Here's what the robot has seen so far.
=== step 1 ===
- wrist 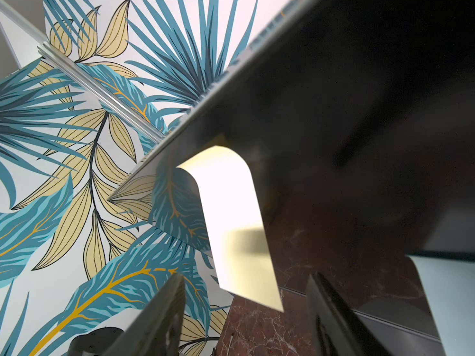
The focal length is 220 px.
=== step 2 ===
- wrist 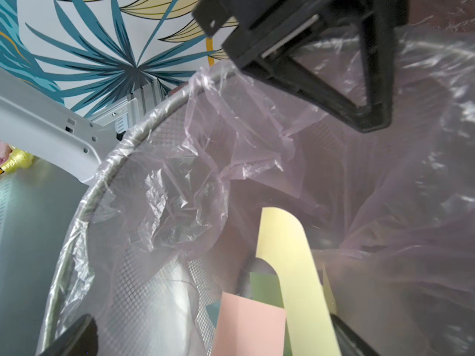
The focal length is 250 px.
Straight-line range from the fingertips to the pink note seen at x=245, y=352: 116 millimetres.
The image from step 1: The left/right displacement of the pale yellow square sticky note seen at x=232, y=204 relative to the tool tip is 7 millimetres left.
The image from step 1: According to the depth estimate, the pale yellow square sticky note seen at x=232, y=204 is 109 millimetres from the camera.
